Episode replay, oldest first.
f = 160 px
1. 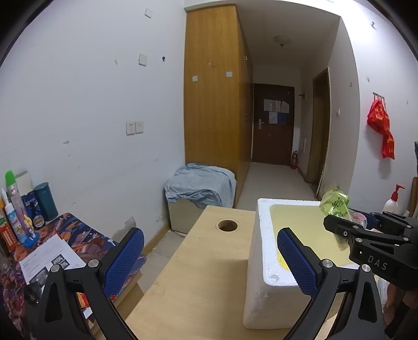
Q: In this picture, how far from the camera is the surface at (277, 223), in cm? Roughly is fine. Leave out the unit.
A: 27
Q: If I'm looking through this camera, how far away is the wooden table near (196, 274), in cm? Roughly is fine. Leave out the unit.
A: 30
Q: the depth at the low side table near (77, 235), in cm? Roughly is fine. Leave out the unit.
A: 36
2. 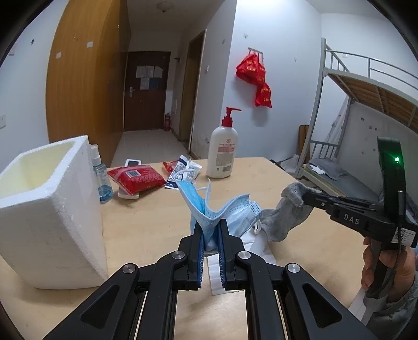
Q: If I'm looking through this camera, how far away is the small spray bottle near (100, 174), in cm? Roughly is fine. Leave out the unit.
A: 28
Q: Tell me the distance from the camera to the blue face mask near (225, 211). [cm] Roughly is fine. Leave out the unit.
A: 13
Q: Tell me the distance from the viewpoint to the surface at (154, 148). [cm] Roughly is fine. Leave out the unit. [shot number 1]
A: 122
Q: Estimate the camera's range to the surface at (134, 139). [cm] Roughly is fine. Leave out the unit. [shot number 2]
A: 299
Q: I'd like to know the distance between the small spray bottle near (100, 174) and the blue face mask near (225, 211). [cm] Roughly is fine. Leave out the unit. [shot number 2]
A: 29
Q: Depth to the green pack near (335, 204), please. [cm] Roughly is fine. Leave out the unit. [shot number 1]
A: 16
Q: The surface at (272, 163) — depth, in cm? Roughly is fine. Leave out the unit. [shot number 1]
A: 393
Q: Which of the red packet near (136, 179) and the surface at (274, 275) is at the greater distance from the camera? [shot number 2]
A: red packet near (136, 179)
